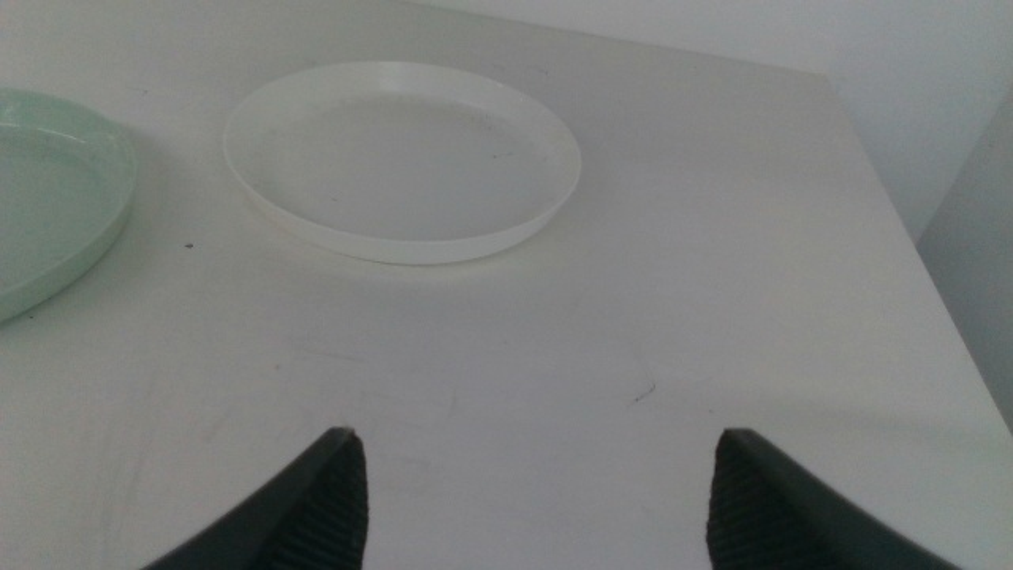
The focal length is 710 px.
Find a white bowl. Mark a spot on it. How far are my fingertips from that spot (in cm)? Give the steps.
Where the fingertips would meet: pixel (546, 474), depth ≈ 11.9 cm
White bowl: pixel (402, 151), depth ≈ 41.3 cm
Forward = object depth - fingertip depth = 41.3 - 11.9 = 29.4 cm
Right of the fingertips ≈ -6.7 cm
Down from the fingertips ≈ -10.8 cm
Distance = sqrt(forward^2 + right^2 + down^2) = sqrt(29.4^2 + (-6.7)^2 + (-10.8)^2) = 32.0 cm
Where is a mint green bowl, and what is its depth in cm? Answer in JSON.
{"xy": [38, 189], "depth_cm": 34.4}
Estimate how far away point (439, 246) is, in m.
0.333
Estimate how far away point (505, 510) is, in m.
0.253
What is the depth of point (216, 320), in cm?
30.1
